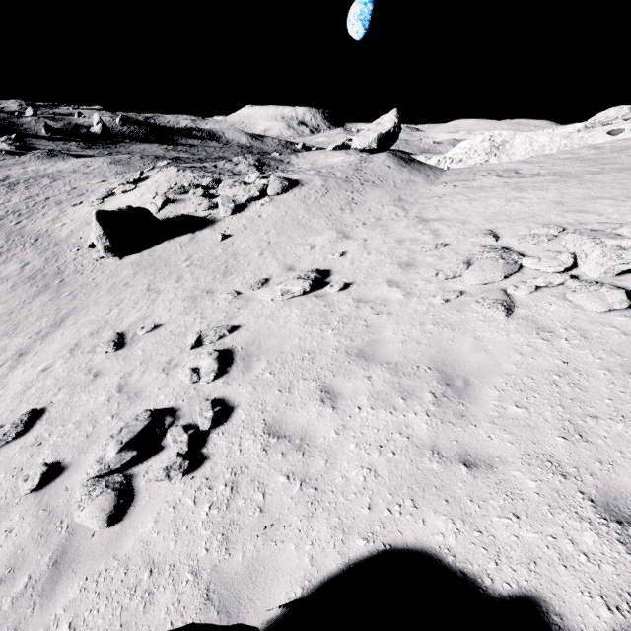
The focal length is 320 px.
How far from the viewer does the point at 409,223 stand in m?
12.6

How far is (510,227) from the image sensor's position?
9656 mm

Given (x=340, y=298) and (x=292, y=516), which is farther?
(x=340, y=298)

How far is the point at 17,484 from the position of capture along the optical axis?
5559 mm

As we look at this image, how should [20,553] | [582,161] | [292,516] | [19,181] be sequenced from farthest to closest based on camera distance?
[19,181] > [582,161] > [20,553] > [292,516]

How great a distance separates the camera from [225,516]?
4.20 meters

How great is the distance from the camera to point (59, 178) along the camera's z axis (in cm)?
3328

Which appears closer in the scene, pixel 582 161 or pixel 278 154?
pixel 582 161

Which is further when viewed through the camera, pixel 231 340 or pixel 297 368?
pixel 231 340

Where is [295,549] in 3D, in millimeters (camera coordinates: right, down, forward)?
(-235, 2718, 3662)

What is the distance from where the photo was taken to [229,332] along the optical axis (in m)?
8.19

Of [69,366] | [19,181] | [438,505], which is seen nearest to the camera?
[438,505]

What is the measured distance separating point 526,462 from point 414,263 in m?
6.31

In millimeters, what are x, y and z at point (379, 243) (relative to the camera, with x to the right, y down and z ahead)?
(2293, -2613, 11375)

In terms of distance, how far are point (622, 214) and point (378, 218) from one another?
788 centimetres

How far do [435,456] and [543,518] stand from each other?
1.20m

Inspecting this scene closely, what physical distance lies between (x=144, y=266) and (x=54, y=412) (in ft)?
29.1

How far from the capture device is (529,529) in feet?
10.7

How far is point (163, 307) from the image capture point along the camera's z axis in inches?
413

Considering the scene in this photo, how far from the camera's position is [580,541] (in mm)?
3068

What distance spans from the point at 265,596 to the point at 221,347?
17.1 feet

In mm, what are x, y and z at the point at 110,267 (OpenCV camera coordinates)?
(-9782, -2286, 15086)

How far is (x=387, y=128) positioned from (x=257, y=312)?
23891 mm
